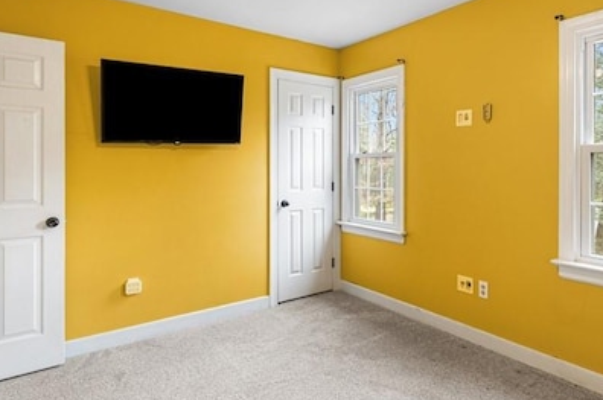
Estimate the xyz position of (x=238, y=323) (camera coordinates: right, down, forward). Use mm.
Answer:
(-474, 972, 3673)

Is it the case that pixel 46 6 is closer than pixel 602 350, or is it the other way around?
pixel 602 350

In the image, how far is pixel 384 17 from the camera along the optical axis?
329 centimetres

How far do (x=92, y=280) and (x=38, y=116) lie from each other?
1153 millimetres

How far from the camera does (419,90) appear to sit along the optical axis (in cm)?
336

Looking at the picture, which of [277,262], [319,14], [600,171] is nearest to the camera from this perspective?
[600,171]

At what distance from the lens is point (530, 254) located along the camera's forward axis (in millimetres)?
2613

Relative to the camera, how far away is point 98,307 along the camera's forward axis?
10.8 ft

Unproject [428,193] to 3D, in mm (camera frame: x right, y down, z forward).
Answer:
(1030, -53, 3345)

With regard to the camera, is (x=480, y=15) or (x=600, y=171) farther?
(x=480, y=15)

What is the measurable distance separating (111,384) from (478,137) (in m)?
2.78

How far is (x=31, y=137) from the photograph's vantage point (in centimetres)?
288

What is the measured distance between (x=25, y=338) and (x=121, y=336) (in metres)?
0.58

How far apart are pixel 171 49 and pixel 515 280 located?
3013mm

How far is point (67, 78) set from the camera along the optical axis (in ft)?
10.1

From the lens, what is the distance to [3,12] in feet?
9.41

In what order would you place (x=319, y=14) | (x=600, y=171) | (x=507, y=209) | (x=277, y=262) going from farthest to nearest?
(x=277, y=262), (x=319, y=14), (x=507, y=209), (x=600, y=171)

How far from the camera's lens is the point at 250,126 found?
3.78 m

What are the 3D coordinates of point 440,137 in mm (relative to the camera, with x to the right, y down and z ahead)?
(1089, -486, 3188)

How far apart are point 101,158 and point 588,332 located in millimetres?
3321

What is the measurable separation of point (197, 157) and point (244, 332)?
4.62ft

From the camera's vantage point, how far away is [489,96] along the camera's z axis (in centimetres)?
278
